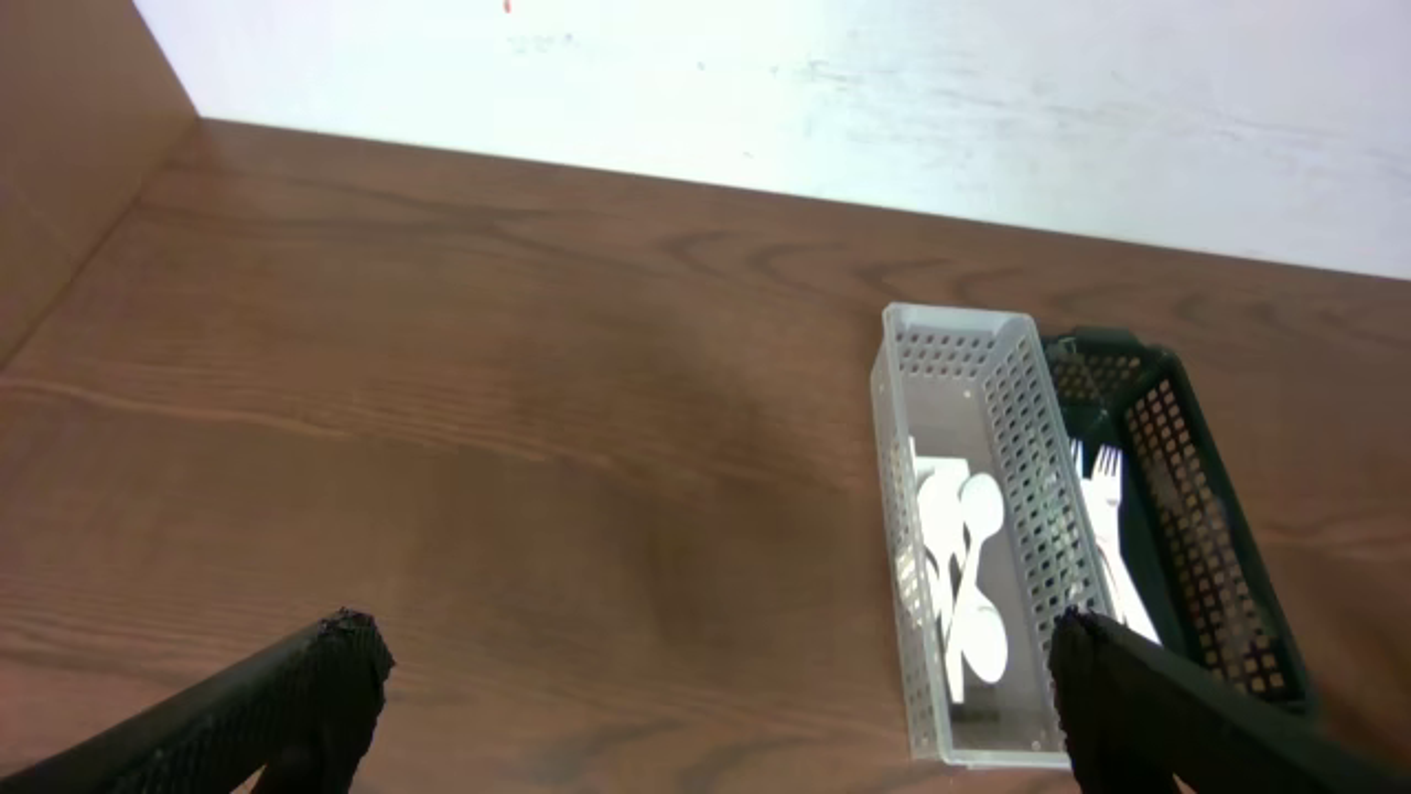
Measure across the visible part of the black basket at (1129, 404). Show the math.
Actual span ≈ 9.0 cm
Edge pixels: (1122, 549), (1238, 501)
Span in pixels = √((1238 − 1122)² + (549 − 501)²) = 126 px
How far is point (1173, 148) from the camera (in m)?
0.68
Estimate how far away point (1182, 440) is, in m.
0.56
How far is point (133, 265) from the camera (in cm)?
64.6
